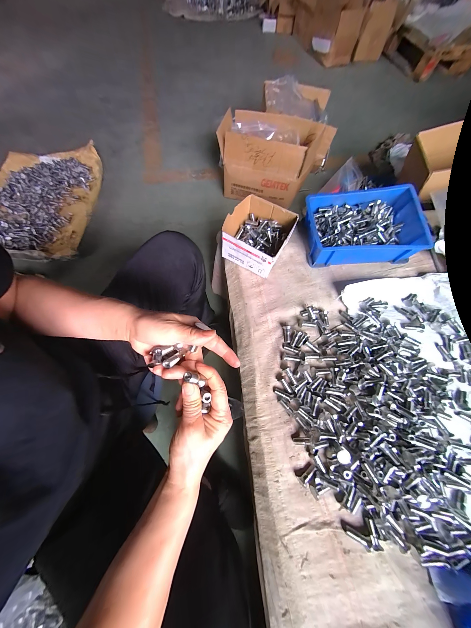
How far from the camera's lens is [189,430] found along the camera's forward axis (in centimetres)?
21.3

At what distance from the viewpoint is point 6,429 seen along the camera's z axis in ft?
0.540

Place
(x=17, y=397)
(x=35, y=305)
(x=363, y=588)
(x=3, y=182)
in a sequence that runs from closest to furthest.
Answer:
1. (x=17, y=397)
2. (x=35, y=305)
3. (x=363, y=588)
4. (x=3, y=182)

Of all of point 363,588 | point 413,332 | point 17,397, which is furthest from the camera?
point 413,332

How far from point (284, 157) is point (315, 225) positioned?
0.545 m

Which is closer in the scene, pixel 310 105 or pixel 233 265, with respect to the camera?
pixel 233 265

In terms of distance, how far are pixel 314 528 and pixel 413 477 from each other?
17.9 cm

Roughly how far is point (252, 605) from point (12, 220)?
1.656 metres

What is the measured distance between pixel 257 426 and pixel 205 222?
3.020 feet

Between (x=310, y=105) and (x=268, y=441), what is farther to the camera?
(x=310, y=105)

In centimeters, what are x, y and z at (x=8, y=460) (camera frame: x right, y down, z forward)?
(-18.8, 12.1, 16.4)

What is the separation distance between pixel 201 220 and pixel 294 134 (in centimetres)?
57.6

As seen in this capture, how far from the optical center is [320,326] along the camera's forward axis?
439 mm

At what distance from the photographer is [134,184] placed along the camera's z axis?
1.111m

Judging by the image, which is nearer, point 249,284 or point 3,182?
point 249,284

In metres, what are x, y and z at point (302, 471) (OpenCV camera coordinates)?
(0.115, 0.270, 0.338)

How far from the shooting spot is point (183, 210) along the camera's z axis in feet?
3.368

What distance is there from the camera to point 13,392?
165 millimetres

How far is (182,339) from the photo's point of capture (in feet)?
0.723

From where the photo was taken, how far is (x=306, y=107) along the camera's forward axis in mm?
907

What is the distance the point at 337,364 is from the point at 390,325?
159 millimetres

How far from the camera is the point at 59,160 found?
3.653ft

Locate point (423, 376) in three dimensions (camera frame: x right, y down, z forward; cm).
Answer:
(38.2, 12.6, 40.2)
